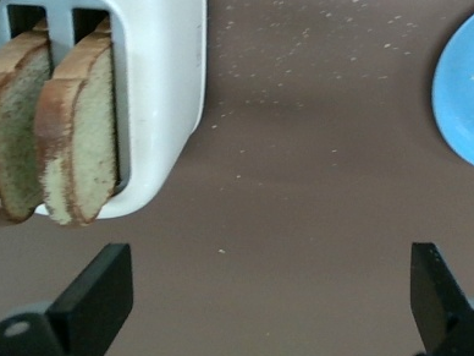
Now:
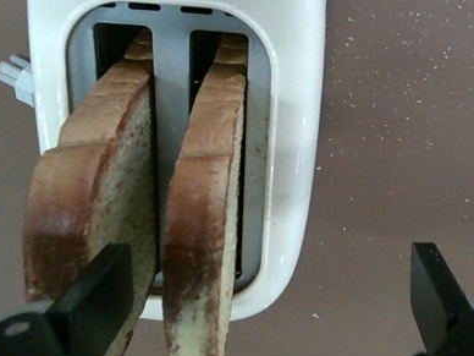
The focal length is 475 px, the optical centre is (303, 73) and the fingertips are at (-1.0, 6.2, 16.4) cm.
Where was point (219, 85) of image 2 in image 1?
[90, 43]
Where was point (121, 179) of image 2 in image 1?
[20, 100]
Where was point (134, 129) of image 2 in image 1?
[33, 71]
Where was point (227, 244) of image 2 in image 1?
[86, 139]
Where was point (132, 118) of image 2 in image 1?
[30, 63]
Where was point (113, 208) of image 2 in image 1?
[13, 116]
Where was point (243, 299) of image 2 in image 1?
[121, 197]
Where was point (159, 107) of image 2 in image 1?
[55, 61]
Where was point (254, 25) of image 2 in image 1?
[111, 3]
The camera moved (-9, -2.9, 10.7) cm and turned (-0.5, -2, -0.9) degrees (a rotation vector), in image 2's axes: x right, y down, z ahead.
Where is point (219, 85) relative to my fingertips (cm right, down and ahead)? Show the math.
Same point in image 1: (90, 43)
Lens distortion: small
Corrected for the turn = (90, 43) rotated by (0.5, 2, 0.9) degrees = (110, 36)
Disparity in x = 110 - 219 = -109 px
Pixels from centre = 110 - 303 = -193 px
Depth = (focal length × move right - pixels from centre × move ahead) / disparity = (475 × (-9) - (-193) × 10.7) / (-109) = (-4275 - (-2065.1)) / (-109) = -2209.9 / (-109) = 20.3 cm
Right of the camera = (x - centre x) × depth / focal length = (219 - 303) × 20.3 / 475 = -3.6 cm
Down from the camera = (y - centre y) × depth / focal length = (85 - 73) × 20.3 / 475 = 0.5 cm
From the fingertips = (right, down, depth) - fingertips = (-3.6, 0.5, 20.3) - (-1.0, 6.2, 16.4) = (-2.6, -5.7, 3.9) cm
Would the fingertips close on that exact spot? no
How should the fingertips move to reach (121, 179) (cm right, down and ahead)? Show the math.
Same point in image 1: (20, 100)
Lens distortion: small
Corrected for the turn = (20, 100) rotated by (0.5, 2, 0.9) degrees = (42, 91)
Disparity in y = 91 - 179 = -88 px
Pixels from centre = 91 - 73 = 18 px
Depth = (focal length × move down - pixels from centre × move ahead) / disparity = (475 × (-2.9) - 18 × 10.7) / (-88) = (-1377.5 - 192.6) / (-88) = -1570.1 / (-88) = 17.8 cm
Right of the camera = (x - centre x) × depth / focal length = (121 - 303) × 17.8 / 475 = -6.8 cm
Down from the camera = (y - centre y) × depth / focal length = (179 - 73) × 17.8 / 475 = 4.0 cm
From the fingertips = (right, down, depth) - fingertips = (-6.8, 4.0, 17.8) - (-1.0, 6.2, 16.4) = (-5.8, -2.2, 1.4) cm
Would the fingertips close on that exact spot? no
